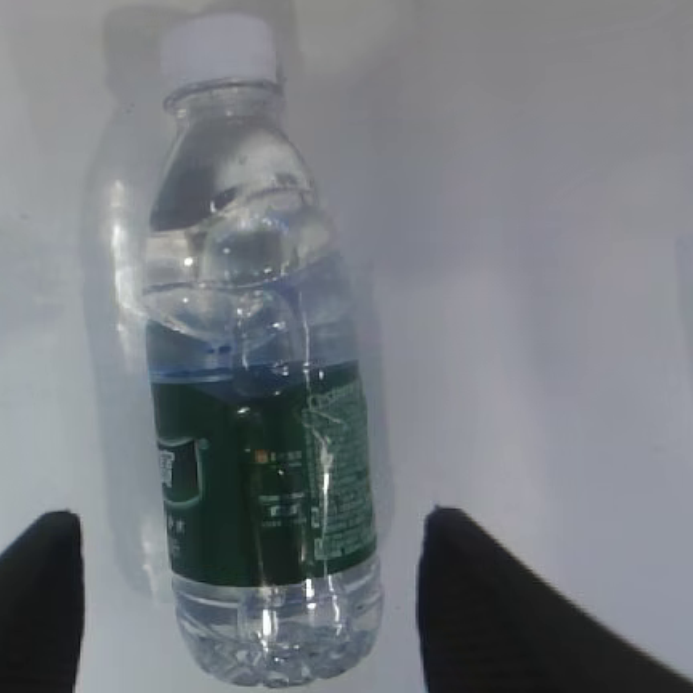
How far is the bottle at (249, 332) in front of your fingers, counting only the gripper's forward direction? Around 3.5 inches to go.
